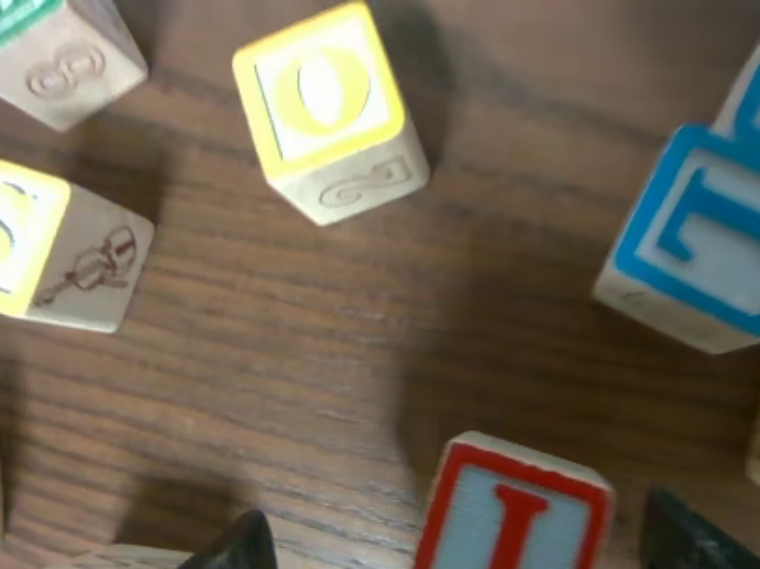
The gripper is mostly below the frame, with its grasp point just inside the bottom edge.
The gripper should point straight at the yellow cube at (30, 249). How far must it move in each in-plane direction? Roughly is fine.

Left by 84 millimeters, then up by 36 millimeters

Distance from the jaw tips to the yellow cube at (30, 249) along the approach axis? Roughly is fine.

47 millimeters

